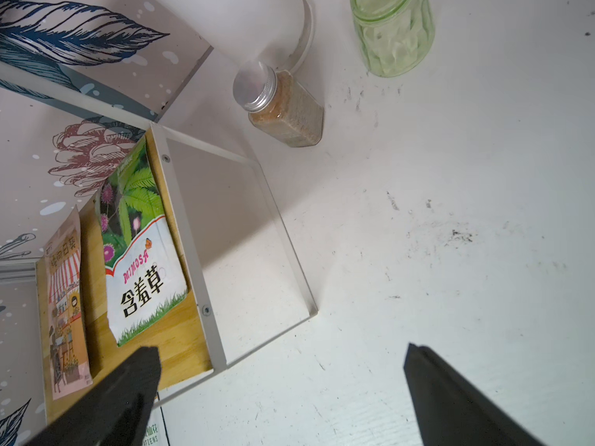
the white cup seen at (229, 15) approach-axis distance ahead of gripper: 25 cm
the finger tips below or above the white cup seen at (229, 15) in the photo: Below
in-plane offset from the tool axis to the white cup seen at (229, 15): Left 5 cm, up 13 cm
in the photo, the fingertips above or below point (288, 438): Above
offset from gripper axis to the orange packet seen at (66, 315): Left 24 cm, down 14 cm
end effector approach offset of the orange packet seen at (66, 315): 15 cm
